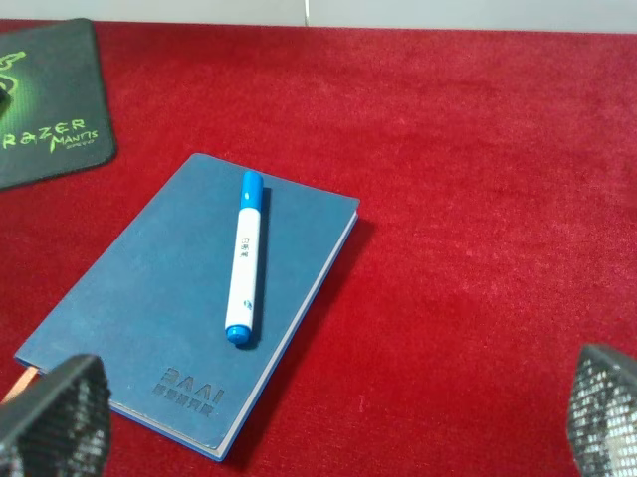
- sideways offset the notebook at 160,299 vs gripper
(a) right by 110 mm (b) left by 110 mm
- (b) left by 110 mm
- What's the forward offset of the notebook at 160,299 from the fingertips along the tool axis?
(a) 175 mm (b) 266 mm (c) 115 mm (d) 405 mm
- (b) 266 mm
